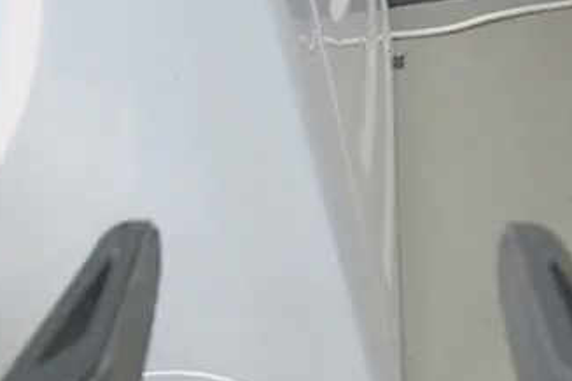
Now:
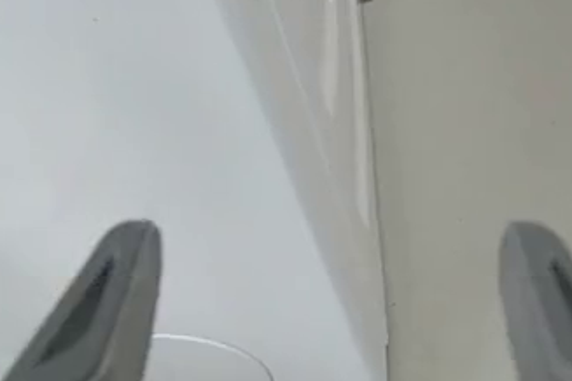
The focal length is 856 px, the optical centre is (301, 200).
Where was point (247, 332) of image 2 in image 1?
[273, 376]
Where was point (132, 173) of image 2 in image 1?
[187, 218]
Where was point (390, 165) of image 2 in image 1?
[413, 226]
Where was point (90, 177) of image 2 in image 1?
[148, 218]
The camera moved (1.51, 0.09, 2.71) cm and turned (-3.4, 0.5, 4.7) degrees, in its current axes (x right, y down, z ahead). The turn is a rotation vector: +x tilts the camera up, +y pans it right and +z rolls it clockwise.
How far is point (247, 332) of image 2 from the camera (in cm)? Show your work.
Same point in image 1: (273, 376)
Lens distortion: small
With the camera's turn undone = (273, 376) rotated by (3.4, -0.5, -4.7) degrees = (278, 326)
Parallax in x = 278 − 247 = 31 px
Pixels from centre = 278 − 301 = -23 px
Depth = (focal length × move right − pixels from centre × move ahead) / parallax = (856 × 1.51 − (-23) × 2.71) / 31 = (1292.56 − (-62.33)) / 31 = 1354.89 / 31 = 43.7 cm
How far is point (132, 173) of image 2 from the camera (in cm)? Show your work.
Same point in image 1: (187, 218)
Lens distortion: small
With the camera's turn undone = (187, 218) rotated by (3.4, -0.5, -4.7) degrees = (179, 177)
Parallax in x = 179 − 132 = 47 px
Pixels from centre = 179 − 301 = -122 px
Depth = (focal length × move right − pixels from centre × move ahead) / parallax = (856 × 1.51 − (-122) × 2.71) / 47 = (1292.56 − (-330.62)) / 47 = 1623.18 / 47 = 34.5 cm
